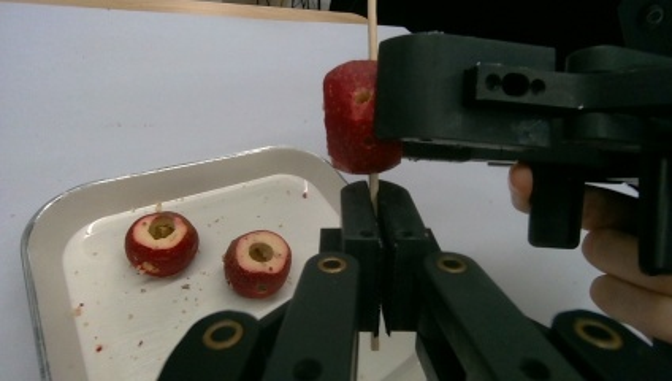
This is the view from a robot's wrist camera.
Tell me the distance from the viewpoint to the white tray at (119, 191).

I'd estimate 16 centimeters.

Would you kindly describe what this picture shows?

A black gripper holds a thin wooden stick with a red fruit-like piece on it, while two more red pieces with hollowed centres sit in a pale tray on a white surface and a second black gripper and a person's fingers appear at the right.

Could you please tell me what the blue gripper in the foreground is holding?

The gripper is actually black; it's holding a thin wooden stick.

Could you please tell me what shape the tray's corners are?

The tray's corners are rounded.

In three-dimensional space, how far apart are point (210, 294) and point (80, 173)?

Roughly 10 centimeters in a straight line.

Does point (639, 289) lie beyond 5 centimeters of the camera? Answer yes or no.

yes

